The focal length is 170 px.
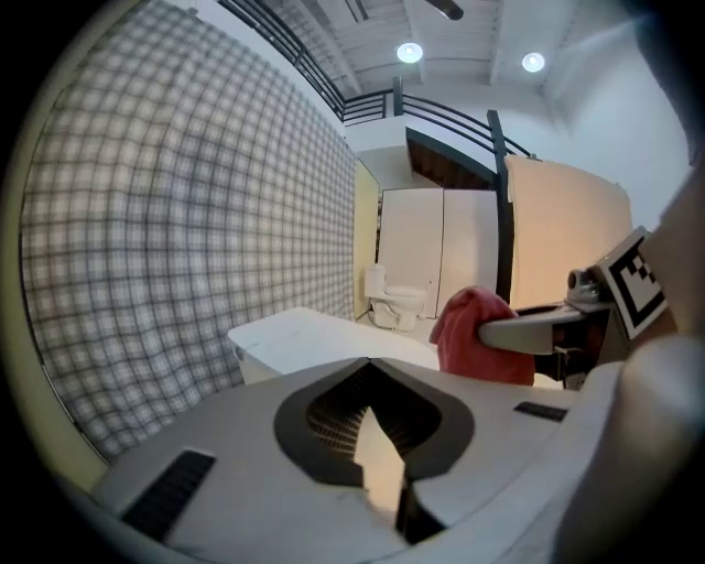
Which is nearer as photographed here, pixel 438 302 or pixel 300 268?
pixel 300 268

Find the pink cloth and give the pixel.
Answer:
(468, 332)

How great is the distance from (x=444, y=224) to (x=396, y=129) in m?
1.675

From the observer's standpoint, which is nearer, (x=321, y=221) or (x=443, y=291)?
(x=321, y=221)

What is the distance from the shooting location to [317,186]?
0.970 meters

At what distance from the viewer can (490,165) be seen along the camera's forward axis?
5.770ft

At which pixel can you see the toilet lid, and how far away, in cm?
(405, 291), 158.8 cm

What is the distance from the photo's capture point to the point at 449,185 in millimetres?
2749

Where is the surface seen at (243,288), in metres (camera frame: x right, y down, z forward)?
(-0.487, 0.046, 0.590)

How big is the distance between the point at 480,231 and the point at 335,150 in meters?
1.863

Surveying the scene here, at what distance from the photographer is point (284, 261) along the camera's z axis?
0.794m

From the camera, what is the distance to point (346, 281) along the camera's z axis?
1.482 metres

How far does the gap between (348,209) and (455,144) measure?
2111 millimetres

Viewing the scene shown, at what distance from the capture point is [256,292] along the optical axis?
0.648m

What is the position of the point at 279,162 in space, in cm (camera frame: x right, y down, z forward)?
(-41.1, -55.9, 66.3)

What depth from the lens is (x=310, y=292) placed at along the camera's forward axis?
1.008m

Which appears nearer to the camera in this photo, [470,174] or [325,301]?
[325,301]

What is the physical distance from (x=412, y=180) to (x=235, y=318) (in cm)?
358.0

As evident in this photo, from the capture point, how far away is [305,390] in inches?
2.59
